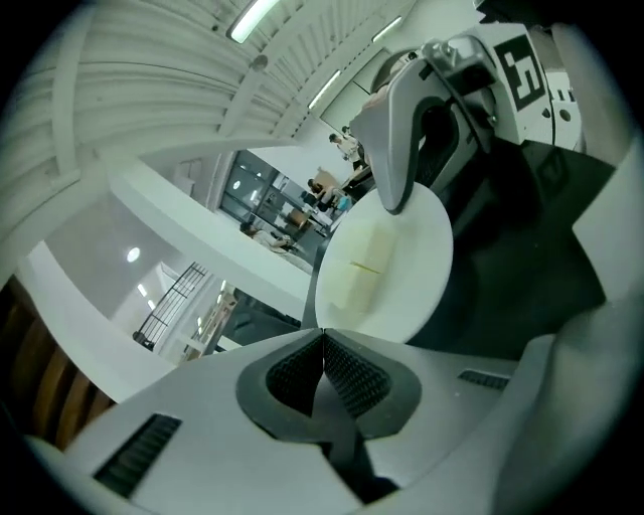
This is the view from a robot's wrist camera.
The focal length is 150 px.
Operator: What's the distance to the spot at pixel (354, 147) from the camera position?
A. 1.86m
B. 3.67m
Robot: B
